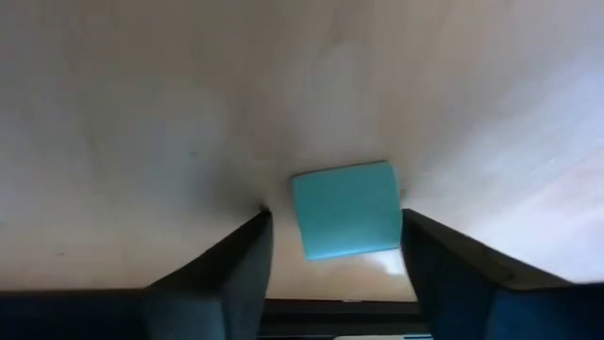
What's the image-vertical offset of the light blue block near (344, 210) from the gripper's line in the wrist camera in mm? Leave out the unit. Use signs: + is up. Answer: 14
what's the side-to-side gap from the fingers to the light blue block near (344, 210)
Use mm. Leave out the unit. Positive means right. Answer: 2
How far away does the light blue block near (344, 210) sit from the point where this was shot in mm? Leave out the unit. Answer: 90
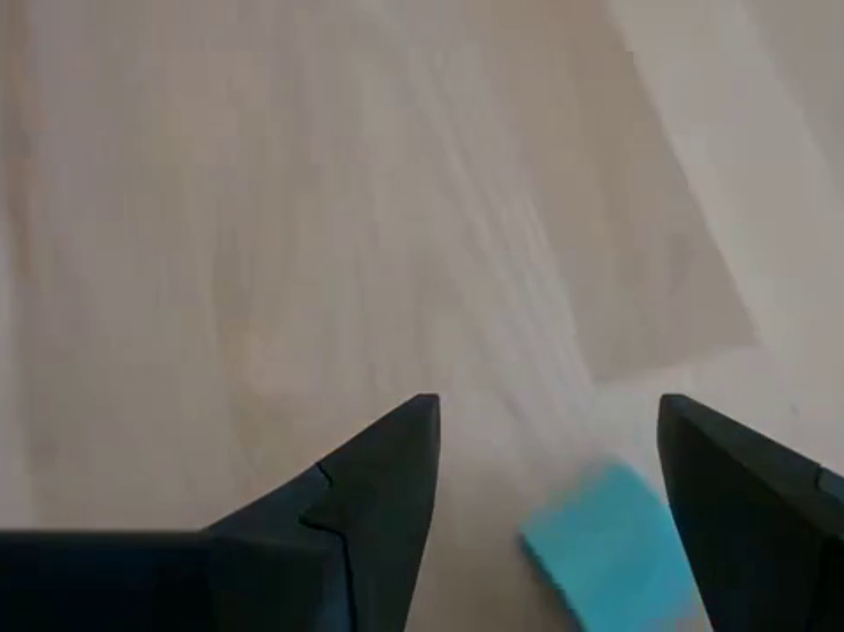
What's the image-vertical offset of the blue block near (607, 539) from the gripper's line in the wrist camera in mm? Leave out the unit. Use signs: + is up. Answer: -35
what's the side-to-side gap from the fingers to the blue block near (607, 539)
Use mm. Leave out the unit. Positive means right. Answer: 15
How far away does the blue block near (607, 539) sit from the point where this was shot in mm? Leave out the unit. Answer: 126
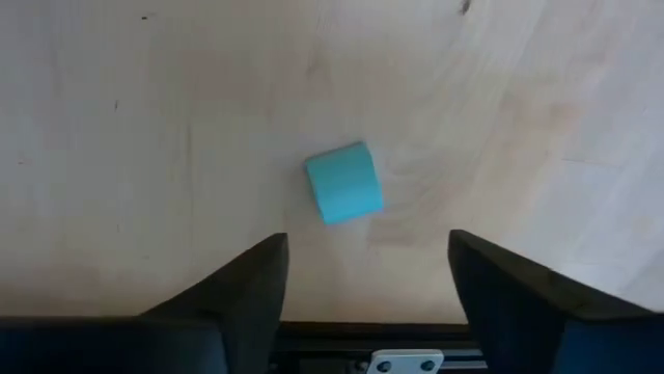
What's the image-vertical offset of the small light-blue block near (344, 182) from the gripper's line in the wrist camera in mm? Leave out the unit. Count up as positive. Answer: 5
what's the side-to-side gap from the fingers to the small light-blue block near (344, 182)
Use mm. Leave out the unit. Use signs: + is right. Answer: -5
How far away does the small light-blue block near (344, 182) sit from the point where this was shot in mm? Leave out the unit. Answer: 153
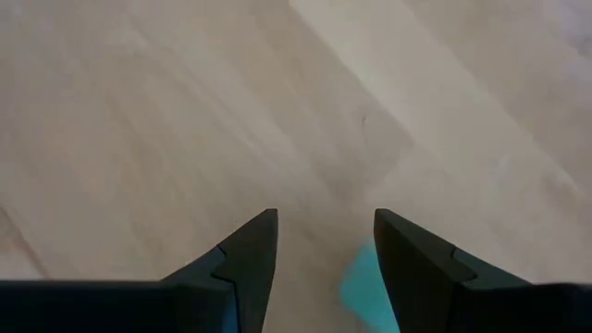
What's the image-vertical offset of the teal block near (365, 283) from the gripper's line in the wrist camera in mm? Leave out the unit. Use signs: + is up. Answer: -48
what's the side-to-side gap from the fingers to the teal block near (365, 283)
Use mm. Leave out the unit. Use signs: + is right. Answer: 23
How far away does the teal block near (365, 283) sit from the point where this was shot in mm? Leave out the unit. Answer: 146
